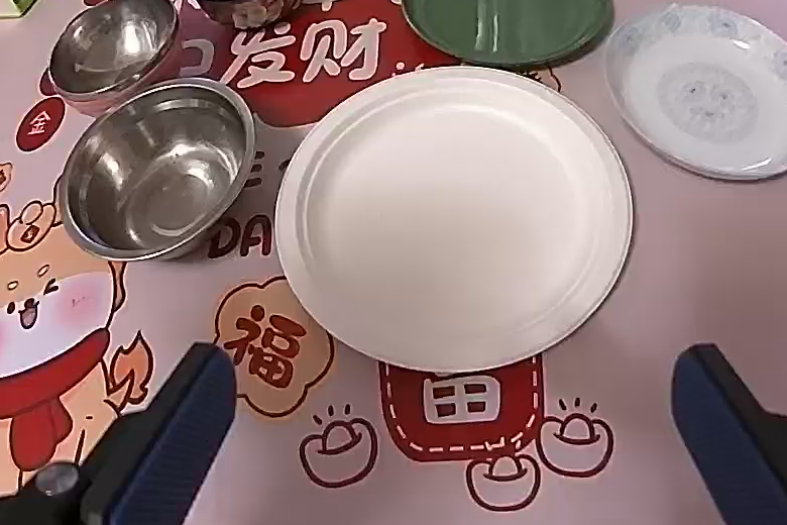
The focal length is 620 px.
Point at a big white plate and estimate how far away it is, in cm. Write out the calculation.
Pixel: (454, 215)
Edge pixels: (285, 272), (623, 166)
Span in pixels = √((623 - 285)² + (272 - 166)²) = 354 px
Real span ≈ 23.4 cm
Depth = focal length × real span / span in pixels = 620 × 23.4 / 354 = 41.0 cm
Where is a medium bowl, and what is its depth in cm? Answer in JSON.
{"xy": [116, 51], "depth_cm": 46.3}
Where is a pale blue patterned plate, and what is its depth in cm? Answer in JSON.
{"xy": [714, 89], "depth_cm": 45.3}
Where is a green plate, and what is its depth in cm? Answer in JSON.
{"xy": [508, 3], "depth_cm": 52.2}
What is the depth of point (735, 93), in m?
0.449
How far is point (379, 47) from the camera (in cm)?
50.5
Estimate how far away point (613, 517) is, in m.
0.289
